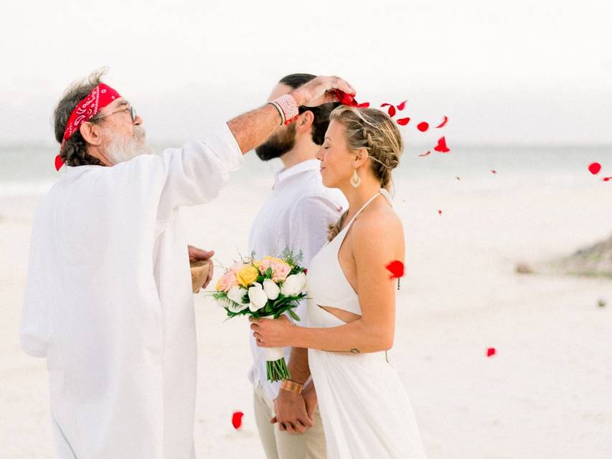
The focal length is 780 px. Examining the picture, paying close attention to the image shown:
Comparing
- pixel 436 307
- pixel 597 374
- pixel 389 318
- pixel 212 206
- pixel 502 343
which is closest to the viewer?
pixel 389 318

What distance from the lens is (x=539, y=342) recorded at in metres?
10.0

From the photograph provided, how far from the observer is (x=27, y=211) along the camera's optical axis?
2711 centimetres

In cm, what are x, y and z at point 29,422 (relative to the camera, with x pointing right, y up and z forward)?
(-268, -188, 757)

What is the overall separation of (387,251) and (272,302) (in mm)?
548

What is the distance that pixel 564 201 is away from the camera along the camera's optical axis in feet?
103

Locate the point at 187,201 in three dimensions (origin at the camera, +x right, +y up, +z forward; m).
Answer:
(-0.50, 0.12, 3.29)

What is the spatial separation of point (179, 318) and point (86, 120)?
993mm

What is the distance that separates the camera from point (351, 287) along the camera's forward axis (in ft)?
11.0

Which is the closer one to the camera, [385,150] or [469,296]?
[385,150]

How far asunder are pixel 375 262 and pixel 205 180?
0.78 m

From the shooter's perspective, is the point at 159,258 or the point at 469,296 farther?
the point at 469,296

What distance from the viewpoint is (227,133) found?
325cm

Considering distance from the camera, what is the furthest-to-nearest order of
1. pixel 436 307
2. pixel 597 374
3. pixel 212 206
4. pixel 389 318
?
pixel 212 206 > pixel 436 307 > pixel 597 374 > pixel 389 318

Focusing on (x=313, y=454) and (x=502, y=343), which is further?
(x=502, y=343)

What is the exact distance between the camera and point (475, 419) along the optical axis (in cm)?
731

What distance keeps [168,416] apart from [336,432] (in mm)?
736

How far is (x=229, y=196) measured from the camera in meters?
32.6

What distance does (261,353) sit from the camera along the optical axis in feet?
12.3

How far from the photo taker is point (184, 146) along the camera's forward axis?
127 inches

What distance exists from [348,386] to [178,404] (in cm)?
75

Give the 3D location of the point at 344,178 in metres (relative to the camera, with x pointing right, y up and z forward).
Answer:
(0.18, 0.23, 3.54)

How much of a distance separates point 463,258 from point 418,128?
525 inches
